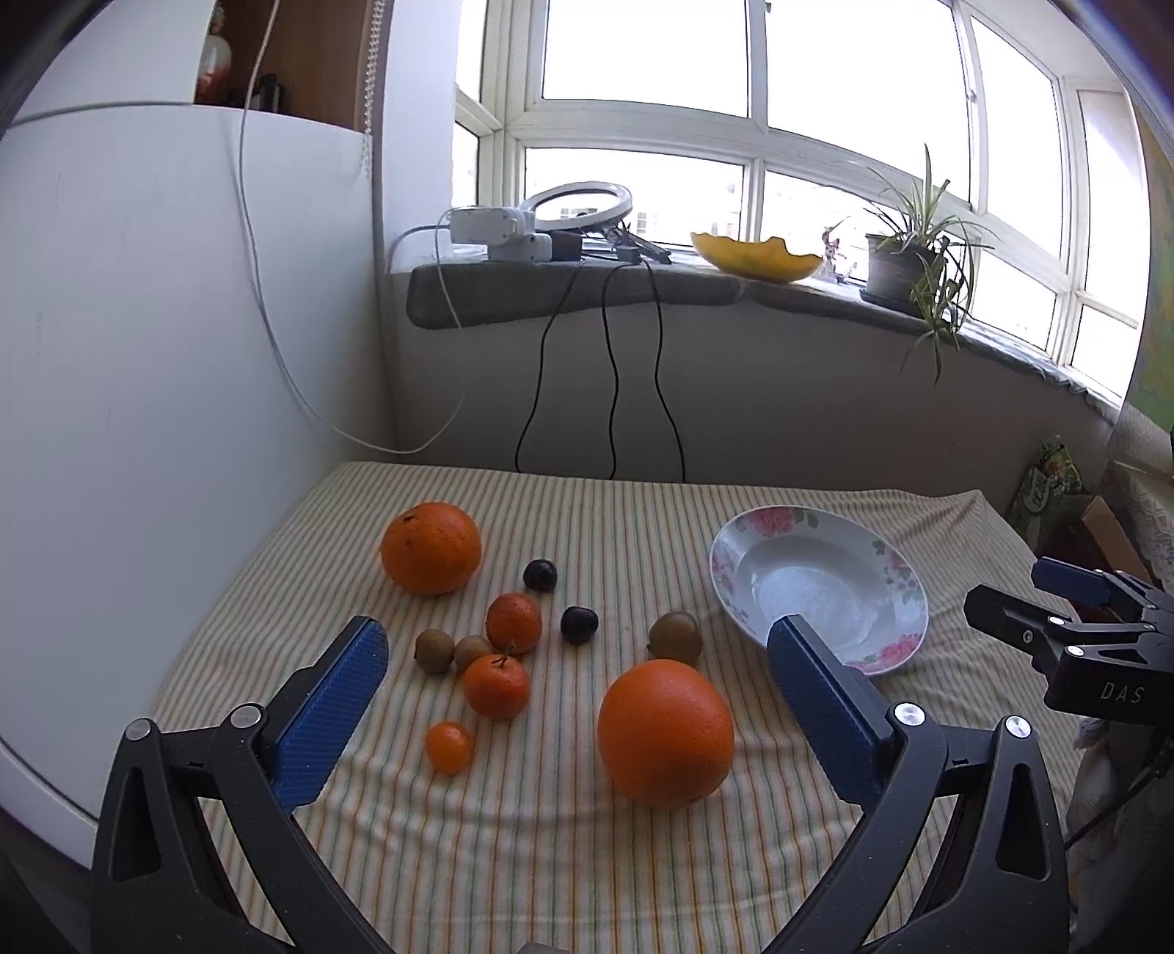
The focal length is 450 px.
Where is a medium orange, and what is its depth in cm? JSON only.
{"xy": [511, 617], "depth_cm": 25.3}
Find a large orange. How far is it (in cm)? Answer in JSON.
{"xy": [666, 726], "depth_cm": 16.4}
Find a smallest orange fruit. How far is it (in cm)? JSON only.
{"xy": [446, 743], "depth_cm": 19.1}
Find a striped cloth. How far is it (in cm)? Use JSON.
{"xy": [491, 859], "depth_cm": 15.1}
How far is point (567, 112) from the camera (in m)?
0.899
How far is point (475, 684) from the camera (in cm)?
21.3
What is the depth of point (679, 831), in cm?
16.7
